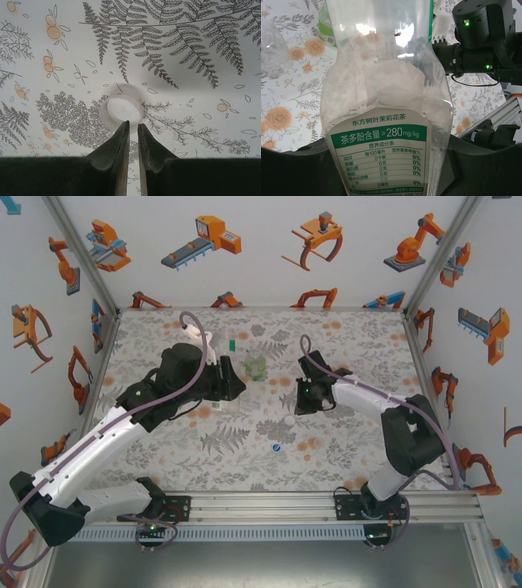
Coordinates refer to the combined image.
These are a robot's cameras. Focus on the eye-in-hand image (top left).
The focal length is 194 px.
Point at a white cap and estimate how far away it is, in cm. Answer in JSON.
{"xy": [121, 110], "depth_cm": 18.9}
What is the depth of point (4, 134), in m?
0.28
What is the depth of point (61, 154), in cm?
25.8
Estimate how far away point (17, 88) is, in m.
0.22
